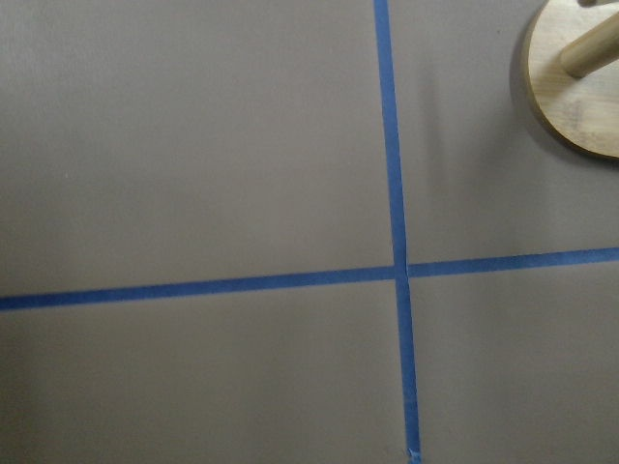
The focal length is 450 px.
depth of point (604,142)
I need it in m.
0.31m
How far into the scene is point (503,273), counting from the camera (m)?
0.32m
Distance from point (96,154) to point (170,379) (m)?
0.17m
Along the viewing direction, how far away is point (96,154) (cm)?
31cm
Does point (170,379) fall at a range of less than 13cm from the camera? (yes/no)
no
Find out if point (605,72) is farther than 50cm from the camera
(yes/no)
no
